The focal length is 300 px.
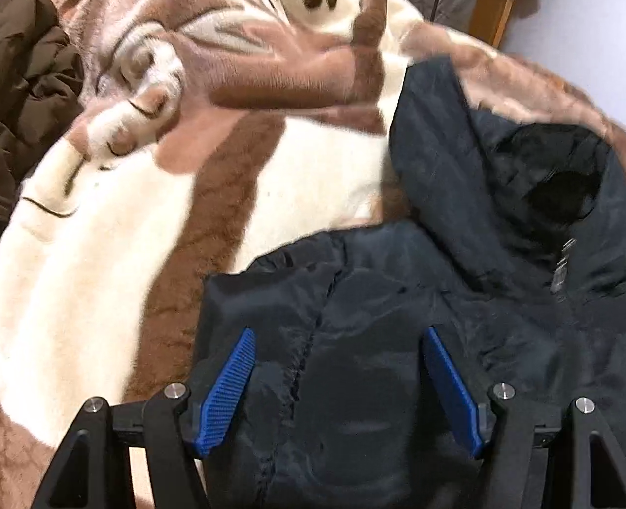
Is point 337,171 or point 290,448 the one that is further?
point 337,171

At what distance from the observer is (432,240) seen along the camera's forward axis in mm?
196

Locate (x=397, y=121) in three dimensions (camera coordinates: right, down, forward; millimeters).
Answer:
(69, -112, 231)

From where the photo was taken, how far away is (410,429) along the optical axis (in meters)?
0.092

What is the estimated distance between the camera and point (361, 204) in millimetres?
254

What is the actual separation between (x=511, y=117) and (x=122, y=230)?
0.552 meters

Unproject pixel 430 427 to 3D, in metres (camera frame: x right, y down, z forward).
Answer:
(0.041, 0.063, 0.091)

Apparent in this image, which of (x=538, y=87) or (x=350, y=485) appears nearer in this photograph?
(x=350, y=485)

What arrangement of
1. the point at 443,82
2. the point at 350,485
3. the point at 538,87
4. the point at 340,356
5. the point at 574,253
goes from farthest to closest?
the point at 538,87 → the point at 443,82 → the point at 574,253 → the point at 340,356 → the point at 350,485

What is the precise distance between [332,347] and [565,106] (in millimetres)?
740

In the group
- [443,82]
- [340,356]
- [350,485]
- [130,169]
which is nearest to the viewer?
[350,485]

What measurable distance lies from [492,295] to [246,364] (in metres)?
0.162

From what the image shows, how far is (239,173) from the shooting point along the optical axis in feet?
0.874

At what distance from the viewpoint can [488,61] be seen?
0.459 m

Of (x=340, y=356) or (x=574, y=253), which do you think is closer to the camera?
(x=340, y=356)

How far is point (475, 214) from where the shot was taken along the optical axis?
0.630ft

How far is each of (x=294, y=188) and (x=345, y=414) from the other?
200mm

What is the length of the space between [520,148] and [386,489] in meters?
0.322

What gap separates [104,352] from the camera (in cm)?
16.4

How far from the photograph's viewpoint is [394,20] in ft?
1.535

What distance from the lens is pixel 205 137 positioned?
304 mm

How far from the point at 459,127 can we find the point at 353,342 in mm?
200

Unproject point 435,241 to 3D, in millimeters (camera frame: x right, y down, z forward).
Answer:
(84, -8, 195)
